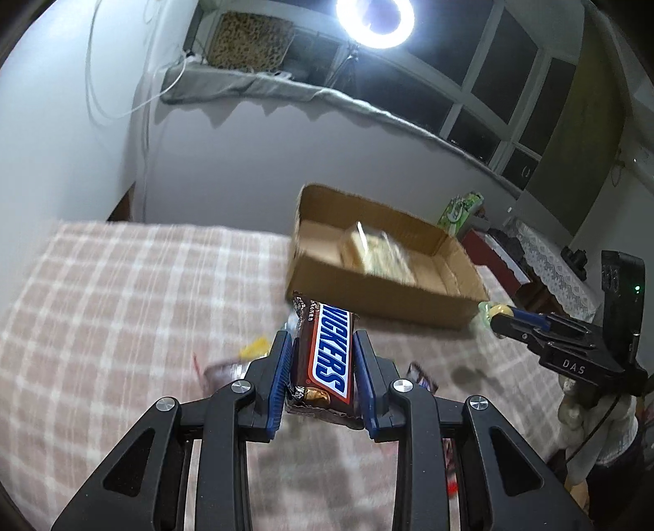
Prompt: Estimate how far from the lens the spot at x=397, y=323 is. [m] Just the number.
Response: 0.289

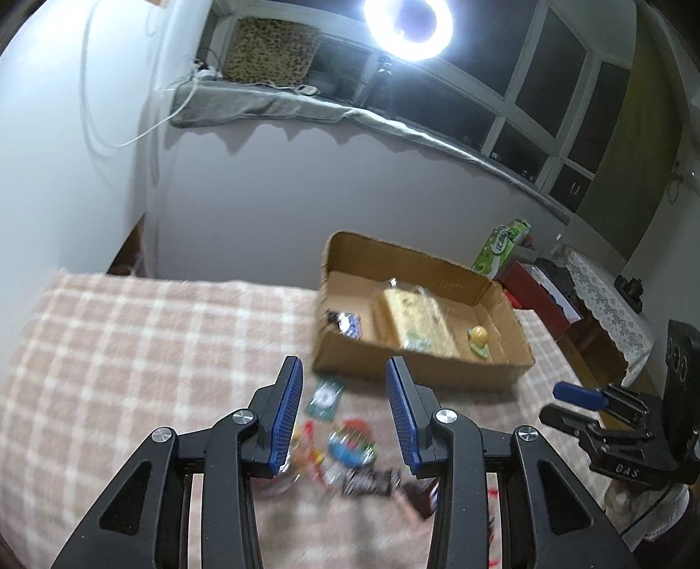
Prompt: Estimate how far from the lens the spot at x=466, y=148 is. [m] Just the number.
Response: 1.402

